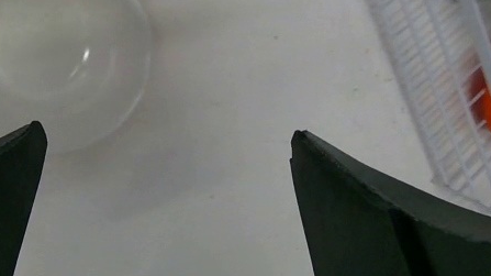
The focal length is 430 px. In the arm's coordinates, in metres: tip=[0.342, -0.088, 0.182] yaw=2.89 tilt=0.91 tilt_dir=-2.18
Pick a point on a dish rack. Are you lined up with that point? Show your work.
Dish rack: pixel (428, 56)
Spot straight below the gripper: (87, 103)
Error right in the picture ≈ 0.352 m
Error up in the picture ≈ 0.035 m
Picture right, in the arm's axes = (cos(yaw), sin(yaw)) = (cos(2.89), sin(2.89)) = (-0.969, 0.249)
Picture up, in the arm's axes = (-sin(yaw), cos(yaw)) = (-0.249, -0.969)
Move = error right × picture right + error up × picture up = 0.352 × (-0.969, 0.249) + 0.035 × (-0.249, -0.969) = (-0.350, 0.054) m
Target = tip + move = (0.342, -0.088) + (-0.350, 0.054) = (-0.008, -0.034) m
Distance to move = √((-0.350)² + 0.054²) = 0.354 m
Lined up (within 0.02 m)? 0.354 ≥ 0.02, so no
